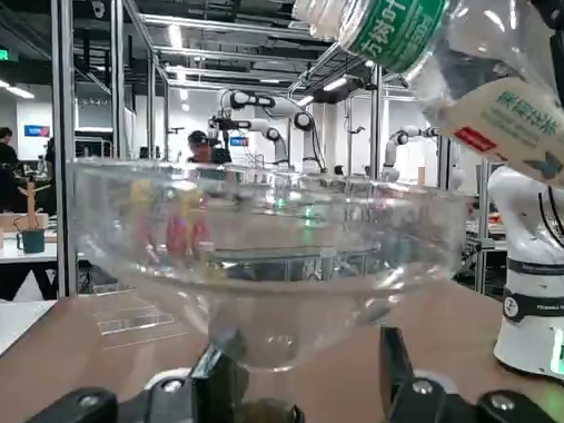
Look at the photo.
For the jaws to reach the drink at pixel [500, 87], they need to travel 79 mm to the right, 97 mm up and 44 mm forward.
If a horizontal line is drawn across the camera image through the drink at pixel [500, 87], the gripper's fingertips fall below it.
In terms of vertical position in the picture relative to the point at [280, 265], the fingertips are further down.
